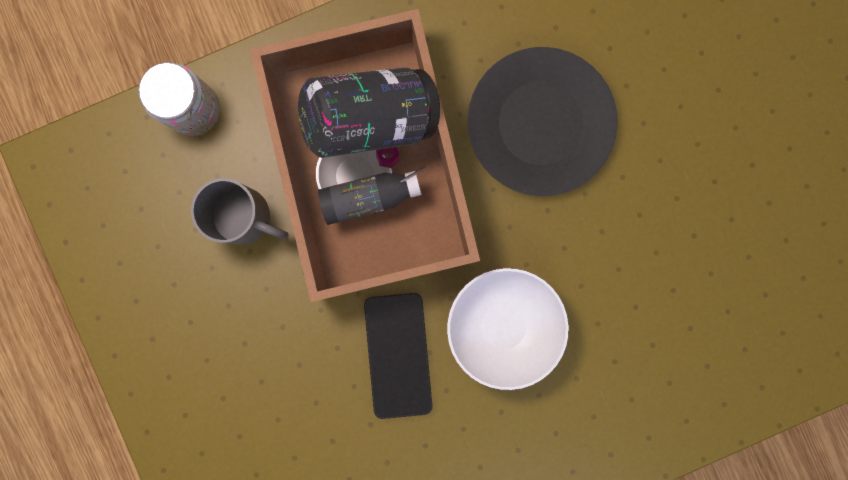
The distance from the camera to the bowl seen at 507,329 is 4.1 feet.
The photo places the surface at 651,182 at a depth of 4.2 feet.
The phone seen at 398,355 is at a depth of 4.1 feet.
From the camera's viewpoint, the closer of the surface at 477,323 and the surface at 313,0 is the surface at 477,323.
